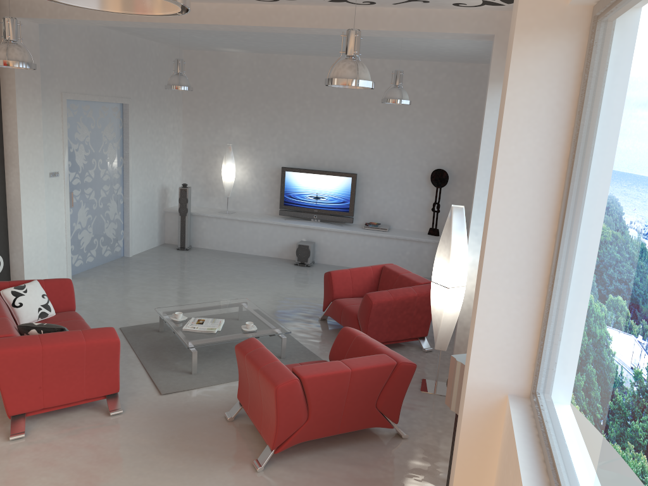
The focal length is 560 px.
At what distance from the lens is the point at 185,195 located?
9.76 m

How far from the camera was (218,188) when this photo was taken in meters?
10.6

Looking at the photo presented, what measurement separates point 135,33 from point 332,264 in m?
4.78

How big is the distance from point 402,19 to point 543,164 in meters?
3.17

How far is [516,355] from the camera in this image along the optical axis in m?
2.72

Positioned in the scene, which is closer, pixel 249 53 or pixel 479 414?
pixel 479 414

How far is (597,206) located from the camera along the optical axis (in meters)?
2.00

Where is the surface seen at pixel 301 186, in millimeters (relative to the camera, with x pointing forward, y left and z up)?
(9951, 398, 993)

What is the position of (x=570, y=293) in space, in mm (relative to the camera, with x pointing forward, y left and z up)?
(2255, -990, -202)

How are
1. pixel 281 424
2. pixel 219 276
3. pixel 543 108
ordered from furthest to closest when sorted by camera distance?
pixel 219 276, pixel 281 424, pixel 543 108

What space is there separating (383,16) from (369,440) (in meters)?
3.76

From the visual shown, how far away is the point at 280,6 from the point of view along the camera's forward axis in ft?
17.8

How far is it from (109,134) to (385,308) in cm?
525

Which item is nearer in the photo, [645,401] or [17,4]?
[645,401]

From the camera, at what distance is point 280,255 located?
991 centimetres

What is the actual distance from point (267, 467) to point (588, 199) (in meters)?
2.94

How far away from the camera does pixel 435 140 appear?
948 cm

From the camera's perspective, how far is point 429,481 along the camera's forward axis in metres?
3.99

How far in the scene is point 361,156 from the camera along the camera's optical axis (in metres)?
9.83

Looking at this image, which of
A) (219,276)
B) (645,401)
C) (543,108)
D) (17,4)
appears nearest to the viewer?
(645,401)

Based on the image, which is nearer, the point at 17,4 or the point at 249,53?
the point at 17,4

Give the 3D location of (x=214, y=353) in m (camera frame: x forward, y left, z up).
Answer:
(5.82, 1.14, -1.14)

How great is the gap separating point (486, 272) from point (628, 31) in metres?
1.19
